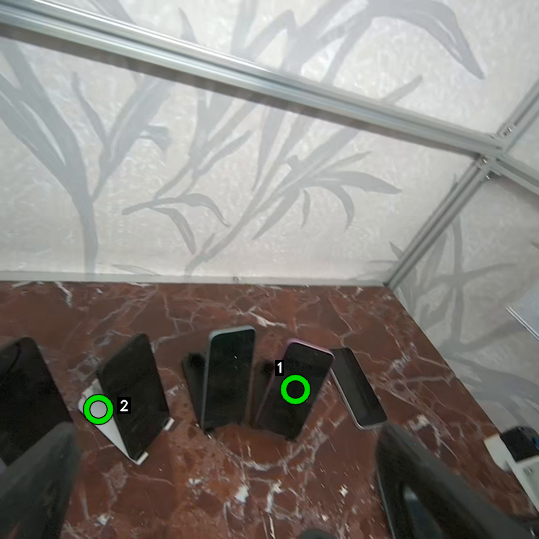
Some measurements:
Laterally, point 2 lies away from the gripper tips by 18 cm to the left.
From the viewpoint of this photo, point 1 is 43 cm away.
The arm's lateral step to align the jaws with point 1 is 10 cm to the right.
